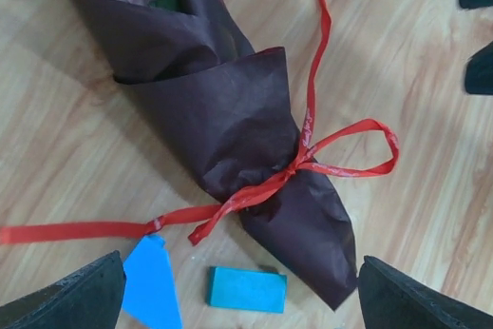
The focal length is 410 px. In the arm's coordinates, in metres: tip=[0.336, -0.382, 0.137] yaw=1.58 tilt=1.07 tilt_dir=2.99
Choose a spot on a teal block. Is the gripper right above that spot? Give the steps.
Teal block: at (244, 289)
Spot straight below the gripper: (188, 268)
Gap right in the image ≈ 0.034 m
Gap up in the image ≈ -0.012 m
Image right, in the arm's axes = (cos(yaw), sin(yaw)) = (cos(1.58), sin(1.58)) = (-0.009, 1.000)
Image up, in the arm's axes = (-sin(yaw), cos(yaw)) = (-1.000, -0.009)
Move = gap right · image right + gap up · image up = 0.034 · (-0.009, 1.000) + (-0.012) · (-1.000, -0.009) = (0.012, 0.034) m
New position = tip + move = (0.336, -0.382) + (0.012, 0.034) = (0.348, -0.348) m
Length of the move = √(0.012² + 0.034²) = 0.036 m
Lined up (within 0.02 m)? 0.036 ≥ 0.02, so no
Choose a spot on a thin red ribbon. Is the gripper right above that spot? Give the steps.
Thin red ribbon: at (73, 230)
Spot straight below the gripper: (188, 268)
Gap right in the image ≈ -0.070 m
Gap up in the image ≈ 0.022 m
Image right, in the arm's axes = (cos(yaw), sin(yaw)) = (cos(1.58), sin(1.58)) = (-0.009, 1.000)
Image up, in the arm's axes = (-sin(yaw), cos(yaw)) = (-1.000, -0.009)
Move = gap right · image right + gap up · image up = -0.070 · (-0.009, 1.000) + 0.022 · (-1.000, -0.009) = (-0.021, -0.070) m
New position = tip + move = (0.336, -0.382) + (-0.021, -0.070) = (0.315, -0.452) m
Length of the move = √((-0.021)² + (-0.070)²) = 0.073 m
Lined up (within 0.02 m)? 0.073 ≥ 0.02, so no
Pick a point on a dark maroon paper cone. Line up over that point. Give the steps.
Dark maroon paper cone: at (205, 87)
Spot straight below the gripper: (188, 268)
Gap right in the image ≈ -0.005 m, ignoring height (the point only appears right of the landing spot because of the viewpoint)
Gap up in the image ≈ 0.090 m
Image right, in the arm's axes = (cos(yaw), sin(yaw)) = (cos(1.58), sin(1.58)) = (-0.009, 1.000)
Image up, in the arm's axes = (-sin(yaw), cos(yaw)) = (-1.000, -0.009)
Move = gap right · image right + gap up · image up = -0.005 · (-0.009, 1.000) + 0.090 · (-1.000, -0.009) = (-0.090, -0.006) m
New position = tip + move = (0.336, -0.382) + (-0.090, -0.006) = (0.246, -0.388) m
Length of the move = √((-0.090)² + (-0.006)²) = 0.090 m
Lined up before moving (within 0.02 m)? 0.090 ≥ 0.02, so no
